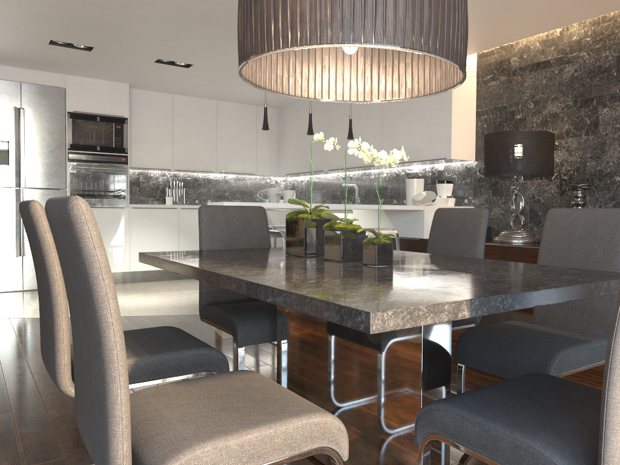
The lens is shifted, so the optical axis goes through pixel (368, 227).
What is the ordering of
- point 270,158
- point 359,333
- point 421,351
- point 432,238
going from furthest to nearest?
point 270,158 → point 432,238 → point 359,333 → point 421,351

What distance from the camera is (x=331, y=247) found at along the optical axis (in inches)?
76.0

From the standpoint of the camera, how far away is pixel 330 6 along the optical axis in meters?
1.52

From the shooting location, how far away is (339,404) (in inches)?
73.5

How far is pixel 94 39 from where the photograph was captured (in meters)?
4.90

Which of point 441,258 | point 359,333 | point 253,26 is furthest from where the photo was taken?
point 441,258

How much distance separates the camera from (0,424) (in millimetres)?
2311

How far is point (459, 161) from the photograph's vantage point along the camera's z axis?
557 centimetres

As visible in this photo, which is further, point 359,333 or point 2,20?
point 2,20

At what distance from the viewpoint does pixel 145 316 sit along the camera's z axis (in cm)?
465

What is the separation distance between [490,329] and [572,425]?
91 centimetres

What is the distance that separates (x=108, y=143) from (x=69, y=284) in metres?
6.12

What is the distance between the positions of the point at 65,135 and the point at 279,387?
6073 millimetres

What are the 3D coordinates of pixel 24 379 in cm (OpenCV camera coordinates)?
(-188, 84, 291)

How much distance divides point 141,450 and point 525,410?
0.83m

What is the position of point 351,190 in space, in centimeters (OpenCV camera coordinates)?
(-23, -50, 719)

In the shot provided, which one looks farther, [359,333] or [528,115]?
[528,115]

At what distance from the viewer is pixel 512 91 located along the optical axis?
5097 millimetres

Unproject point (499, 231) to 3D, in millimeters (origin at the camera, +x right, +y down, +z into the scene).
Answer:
(1290, 43, 5234)

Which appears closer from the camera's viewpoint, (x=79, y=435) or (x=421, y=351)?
(x=421, y=351)

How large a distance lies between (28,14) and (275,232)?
8.85 ft

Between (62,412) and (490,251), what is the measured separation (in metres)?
3.20

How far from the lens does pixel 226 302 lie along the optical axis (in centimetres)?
270
